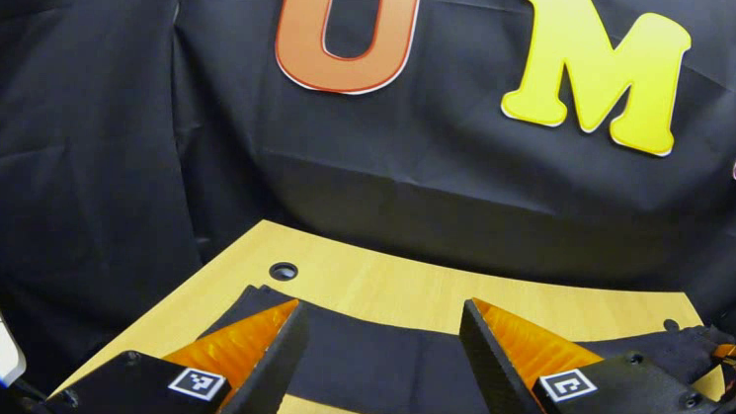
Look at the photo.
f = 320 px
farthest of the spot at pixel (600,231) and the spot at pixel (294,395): The spot at pixel (600,231).
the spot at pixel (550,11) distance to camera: 372 mm.
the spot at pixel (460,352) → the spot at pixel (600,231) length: 391 mm.
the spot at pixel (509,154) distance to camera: 516 mm.
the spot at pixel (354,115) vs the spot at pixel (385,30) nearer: The spot at pixel (385,30).
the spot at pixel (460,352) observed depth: 449 mm.
